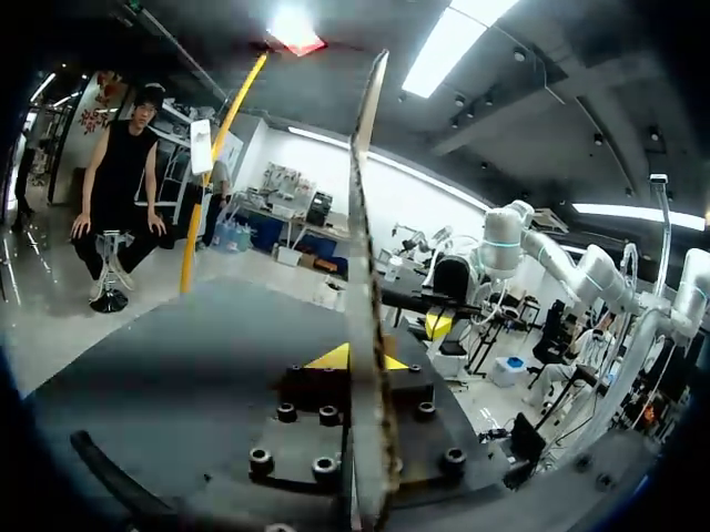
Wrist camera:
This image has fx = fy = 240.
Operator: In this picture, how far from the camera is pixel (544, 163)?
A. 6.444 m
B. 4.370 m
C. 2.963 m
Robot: C.
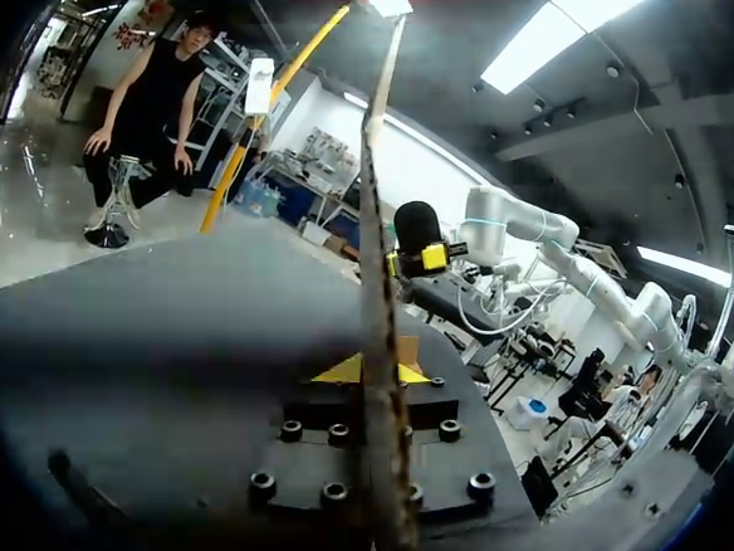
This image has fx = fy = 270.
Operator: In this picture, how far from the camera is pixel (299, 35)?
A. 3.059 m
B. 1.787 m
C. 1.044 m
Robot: A.
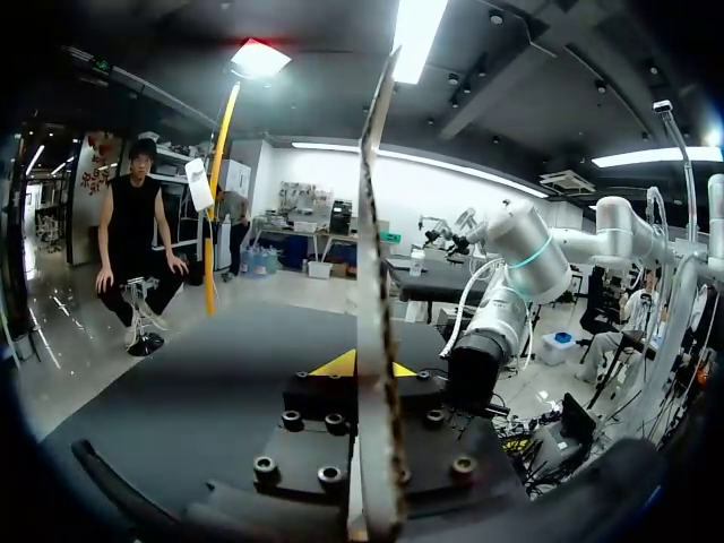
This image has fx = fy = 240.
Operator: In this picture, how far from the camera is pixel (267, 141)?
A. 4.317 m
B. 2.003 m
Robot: A.
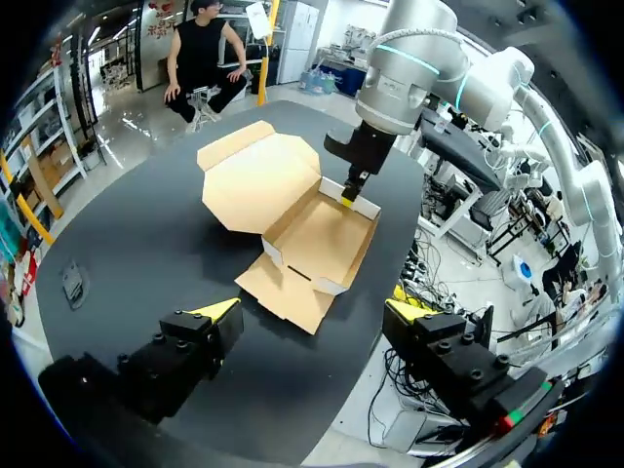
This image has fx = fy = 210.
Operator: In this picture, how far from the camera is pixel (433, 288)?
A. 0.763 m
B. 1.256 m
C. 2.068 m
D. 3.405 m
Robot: B.
